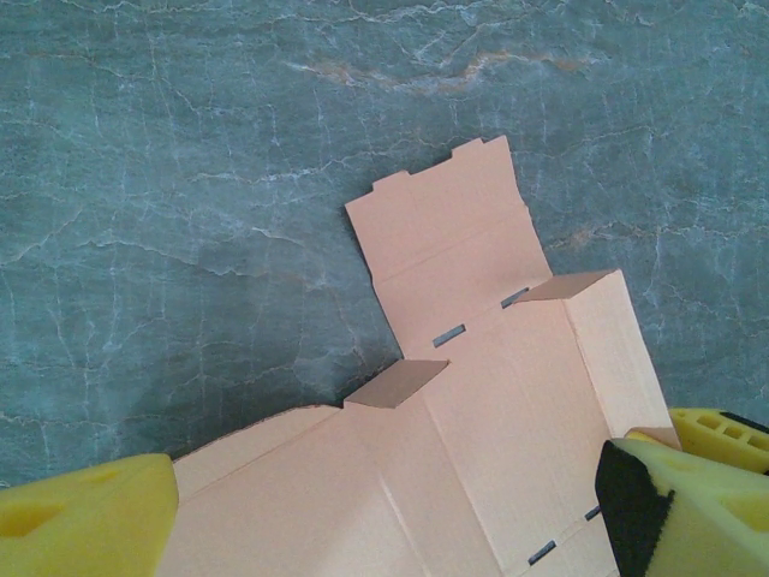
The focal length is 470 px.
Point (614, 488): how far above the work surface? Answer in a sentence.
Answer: It's 16.1 cm up.
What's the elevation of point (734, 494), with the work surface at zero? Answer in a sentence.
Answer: Its height is 18.0 cm.
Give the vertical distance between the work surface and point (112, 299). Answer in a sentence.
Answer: Its height is 0.0 cm.
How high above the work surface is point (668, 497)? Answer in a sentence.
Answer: Its height is 17.4 cm.
